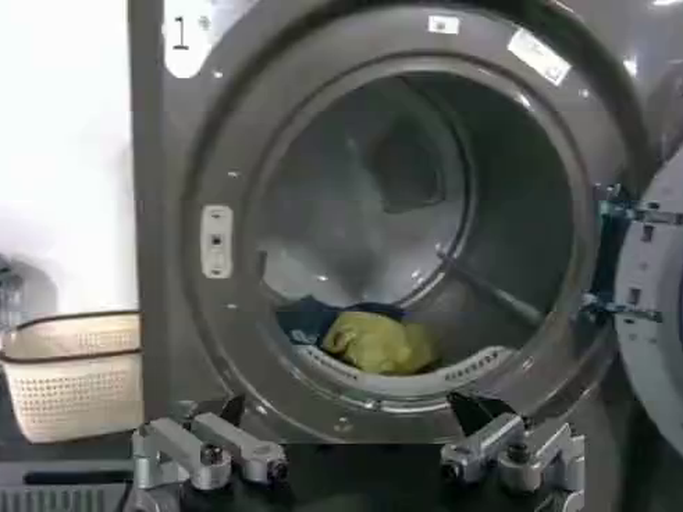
From the camera, how far is the point at (287,368)?
8.9 centimeters
the depth at the lime garment?
14.4 centimeters
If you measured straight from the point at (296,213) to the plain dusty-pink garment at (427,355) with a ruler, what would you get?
I can't spot any plain dusty-pink garment.
